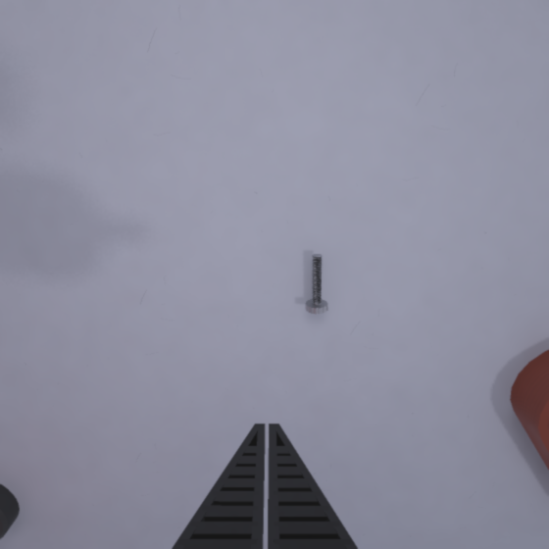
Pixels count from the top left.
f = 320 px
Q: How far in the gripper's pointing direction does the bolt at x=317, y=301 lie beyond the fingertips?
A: 0.168 meters
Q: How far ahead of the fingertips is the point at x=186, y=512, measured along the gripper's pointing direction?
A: 0.175 meters
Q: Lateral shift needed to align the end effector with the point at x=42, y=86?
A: 0.157 meters to the left
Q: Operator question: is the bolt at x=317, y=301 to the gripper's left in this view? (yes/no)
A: no
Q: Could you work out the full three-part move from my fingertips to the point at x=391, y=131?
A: 0.090 meters to the right / 0.092 meters up / 0.183 meters forward
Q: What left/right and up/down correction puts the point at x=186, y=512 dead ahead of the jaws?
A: 0.098 meters to the left / 0.313 meters down
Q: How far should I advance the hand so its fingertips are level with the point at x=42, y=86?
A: 0.183 meters
